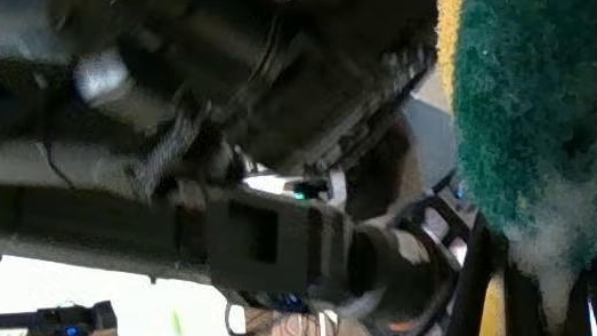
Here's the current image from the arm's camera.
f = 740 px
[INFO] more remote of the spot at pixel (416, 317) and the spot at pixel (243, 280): the spot at pixel (416, 317)
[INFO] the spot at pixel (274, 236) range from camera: 54 cm
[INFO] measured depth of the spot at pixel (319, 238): 55 cm
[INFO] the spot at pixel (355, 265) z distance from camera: 58 cm
